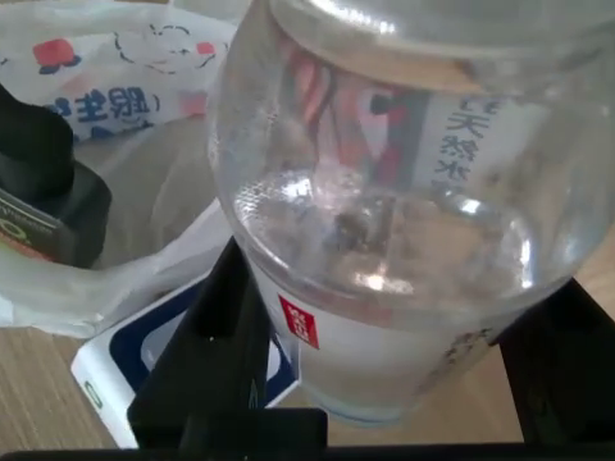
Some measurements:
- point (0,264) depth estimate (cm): 19
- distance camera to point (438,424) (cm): 38
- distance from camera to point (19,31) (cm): 28
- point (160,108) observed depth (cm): 37
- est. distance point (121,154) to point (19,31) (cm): 10
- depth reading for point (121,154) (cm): 36
